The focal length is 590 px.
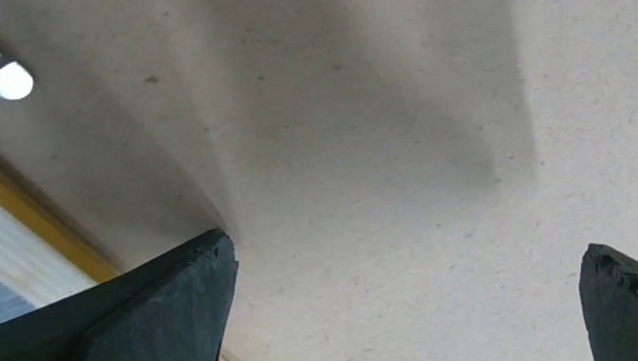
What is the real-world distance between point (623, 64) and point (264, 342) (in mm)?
131

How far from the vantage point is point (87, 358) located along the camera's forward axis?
88 mm

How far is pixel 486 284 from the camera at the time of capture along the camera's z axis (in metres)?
0.19

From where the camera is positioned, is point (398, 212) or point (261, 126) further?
point (398, 212)

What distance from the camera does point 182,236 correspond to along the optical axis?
155 mm

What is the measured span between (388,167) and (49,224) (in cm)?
8.0

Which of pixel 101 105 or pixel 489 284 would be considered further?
pixel 489 284

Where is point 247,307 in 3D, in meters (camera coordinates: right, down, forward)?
(-0.019, 0.036, 0.173)

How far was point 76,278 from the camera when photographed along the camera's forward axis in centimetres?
15.0

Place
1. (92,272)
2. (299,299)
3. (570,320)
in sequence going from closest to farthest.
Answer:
(92,272)
(299,299)
(570,320)

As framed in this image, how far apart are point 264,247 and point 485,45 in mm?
77

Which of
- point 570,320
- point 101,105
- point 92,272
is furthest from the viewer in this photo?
point 570,320

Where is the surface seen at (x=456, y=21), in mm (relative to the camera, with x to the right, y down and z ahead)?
(31, -36, 129)

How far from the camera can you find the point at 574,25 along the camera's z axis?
134 mm

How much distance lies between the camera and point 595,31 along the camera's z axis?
5.36 inches

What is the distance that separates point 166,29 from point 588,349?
0.20 meters

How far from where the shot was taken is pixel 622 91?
0.15 meters

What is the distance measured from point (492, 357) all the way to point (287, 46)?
145mm

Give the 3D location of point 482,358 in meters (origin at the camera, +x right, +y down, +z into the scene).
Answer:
(0.061, 0.066, 0.211)

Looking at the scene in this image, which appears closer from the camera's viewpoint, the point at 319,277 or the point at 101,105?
the point at 101,105

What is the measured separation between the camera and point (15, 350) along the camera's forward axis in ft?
0.26

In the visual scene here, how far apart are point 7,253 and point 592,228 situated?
0.524 ft

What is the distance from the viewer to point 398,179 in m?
0.15
